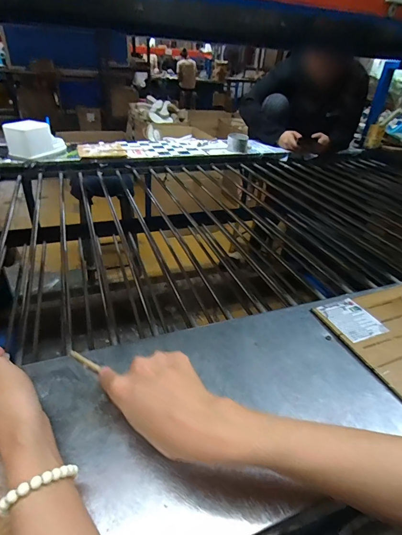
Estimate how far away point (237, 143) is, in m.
1.331
